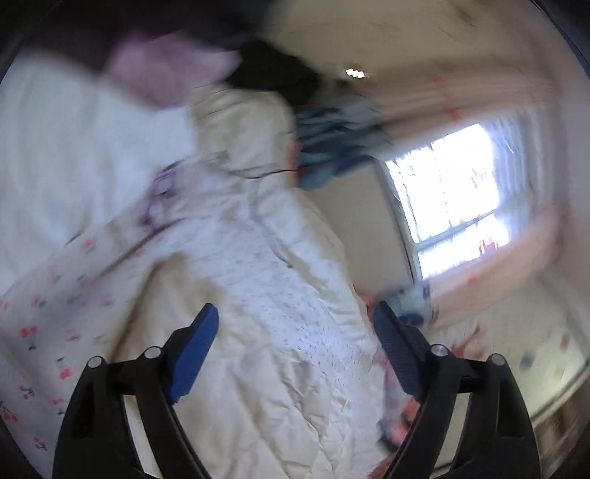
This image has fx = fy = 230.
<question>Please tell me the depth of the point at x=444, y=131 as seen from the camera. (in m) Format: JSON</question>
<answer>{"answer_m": 0.769}</answer>
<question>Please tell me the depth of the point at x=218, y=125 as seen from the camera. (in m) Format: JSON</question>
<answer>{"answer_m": 0.445}</answer>
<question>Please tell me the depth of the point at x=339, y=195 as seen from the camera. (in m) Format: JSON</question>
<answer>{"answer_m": 1.085}</answer>
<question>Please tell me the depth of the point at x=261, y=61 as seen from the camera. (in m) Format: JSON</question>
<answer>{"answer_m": 0.458}</answer>
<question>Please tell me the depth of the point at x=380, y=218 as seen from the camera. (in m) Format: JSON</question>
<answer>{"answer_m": 1.160}</answer>
